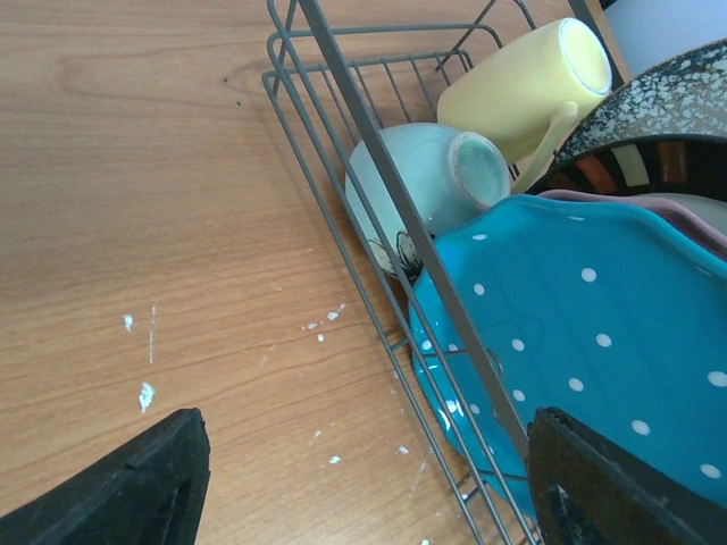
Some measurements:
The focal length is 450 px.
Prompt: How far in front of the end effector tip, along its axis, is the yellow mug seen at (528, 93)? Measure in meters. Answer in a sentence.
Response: Moving straight along its axis, the tool tip reaches the level of the yellow mug seen at (528, 93) after 0.242 m.

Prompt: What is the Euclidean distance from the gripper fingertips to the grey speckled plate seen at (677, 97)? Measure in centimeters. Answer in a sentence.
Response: The Euclidean distance from the gripper fingertips to the grey speckled plate seen at (677, 97) is 29.9 cm.

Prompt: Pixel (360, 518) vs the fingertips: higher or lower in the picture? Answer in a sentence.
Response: Pixel (360, 518) is lower in the picture.

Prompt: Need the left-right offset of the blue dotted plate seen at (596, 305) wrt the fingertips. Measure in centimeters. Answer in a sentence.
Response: The lateral move that lines the hand up with the blue dotted plate seen at (596, 305) is 10.3 cm right.

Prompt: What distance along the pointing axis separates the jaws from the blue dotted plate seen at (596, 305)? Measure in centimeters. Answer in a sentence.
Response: Along the tool axis, the blue dotted plate seen at (596, 305) sits beyond the tool tip by 10.2 cm.

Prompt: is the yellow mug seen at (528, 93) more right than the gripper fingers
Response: Yes

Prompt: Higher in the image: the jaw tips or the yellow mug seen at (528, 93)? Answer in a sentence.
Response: In the image, the yellow mug seen at (528, 93) appears higher than the jaw tips.

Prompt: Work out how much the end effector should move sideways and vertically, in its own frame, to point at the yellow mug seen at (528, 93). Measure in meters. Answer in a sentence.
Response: In the end effector's frame, pointing the fingers straight at the yellow mug seen at (528, 93) calls for a shift of 0.107 m right and 0.058 m up.

